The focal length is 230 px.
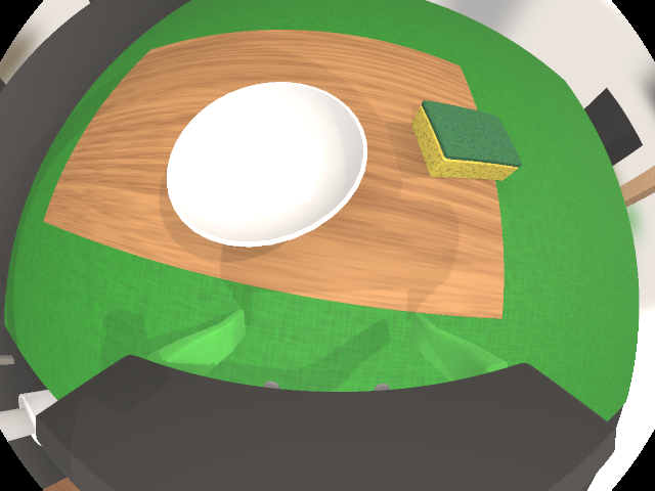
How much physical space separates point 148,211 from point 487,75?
535mm

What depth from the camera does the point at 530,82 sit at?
300 millimetres

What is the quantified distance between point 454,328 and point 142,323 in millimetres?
255

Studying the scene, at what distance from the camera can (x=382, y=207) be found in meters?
0.180

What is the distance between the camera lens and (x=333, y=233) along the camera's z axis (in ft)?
0.566

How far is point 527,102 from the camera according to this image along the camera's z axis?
263 millimetres

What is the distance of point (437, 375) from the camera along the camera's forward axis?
14.8 cm

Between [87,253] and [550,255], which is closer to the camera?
[87,253]

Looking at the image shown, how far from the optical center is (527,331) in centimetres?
15.9

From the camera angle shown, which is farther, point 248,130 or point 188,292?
point 248,130

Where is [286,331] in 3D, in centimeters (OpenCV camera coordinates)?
(-2.9, 6.0, 15.3)

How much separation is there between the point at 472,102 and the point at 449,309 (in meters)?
0.273

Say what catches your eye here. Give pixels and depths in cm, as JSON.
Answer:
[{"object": "sponge", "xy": [464, 142], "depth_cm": 16.2}, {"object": "bowl", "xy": [266, 164], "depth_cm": 18.0}]

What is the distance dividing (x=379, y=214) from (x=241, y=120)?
151mm

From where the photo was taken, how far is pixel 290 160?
0.599ft

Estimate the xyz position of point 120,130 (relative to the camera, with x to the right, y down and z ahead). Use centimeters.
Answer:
(-27.2, -15.1, 19.4)

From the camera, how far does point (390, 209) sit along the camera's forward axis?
0.592 ft

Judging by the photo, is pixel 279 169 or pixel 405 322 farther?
pixel 279 169
